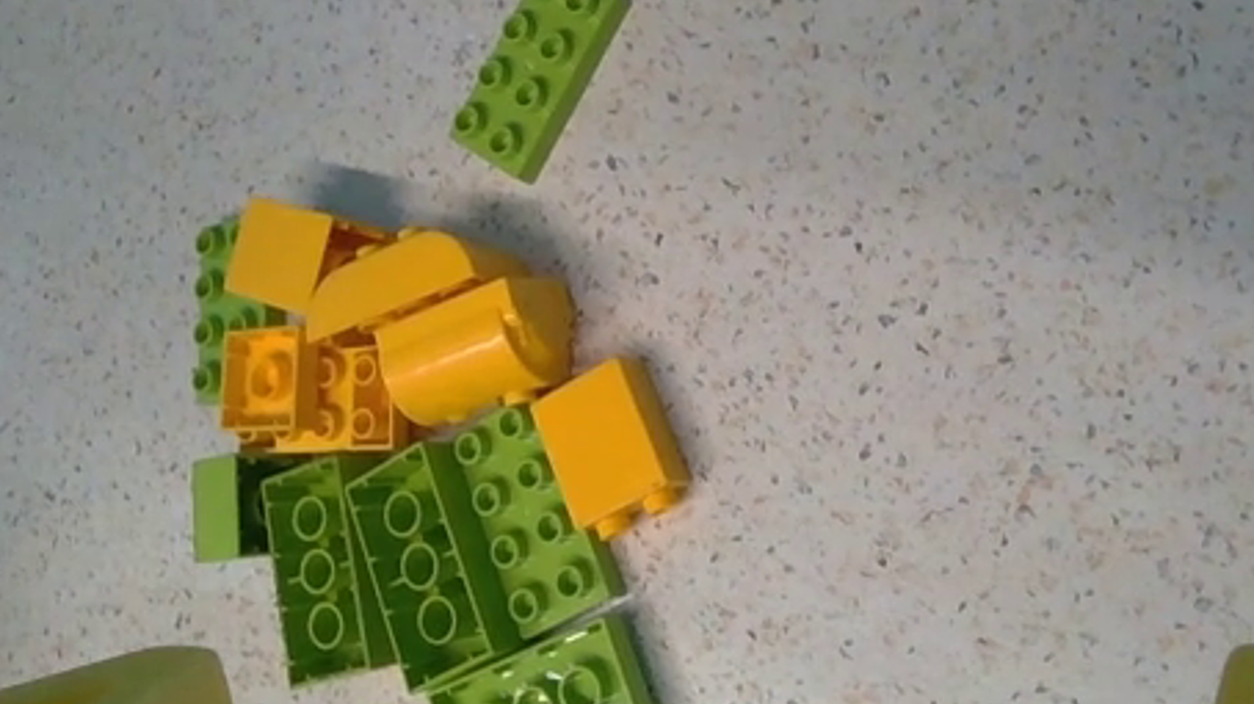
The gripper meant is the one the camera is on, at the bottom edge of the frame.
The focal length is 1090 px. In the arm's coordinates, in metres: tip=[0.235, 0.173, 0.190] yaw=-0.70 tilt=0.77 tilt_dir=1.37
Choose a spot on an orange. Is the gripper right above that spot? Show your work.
Orange: pixel (410, 343)
Spot straight below the gripper: (1040, 577)
Error right in the image ≈ -0.161 m
Error up in the image ≈ 0.063 m
Image right, in the arm's axes = (cos(yaw), sin(yaw)) = (cos(-0.70), sin(-0.70)) = (0.765, -0.644)
Image up, in the arm's axes = (-sin(yaw), cos(yaw)) = (0.644, 0.765)
Move = error right × image right + error up × image up = -0.161 × (0.765, -0.644) + 0.063 × (0.644, 0.765) = (-0.083, 0.152) m
New position = tip + move = (0.235, 0.173) + (-0.083, 0.152) = (0.152, 0.325) m
Length of the move = √((-0.083)² + 0.152²) = 0.173 m
Lined up (within 0.02 m)? 0.173 ≥ 0.02, so no
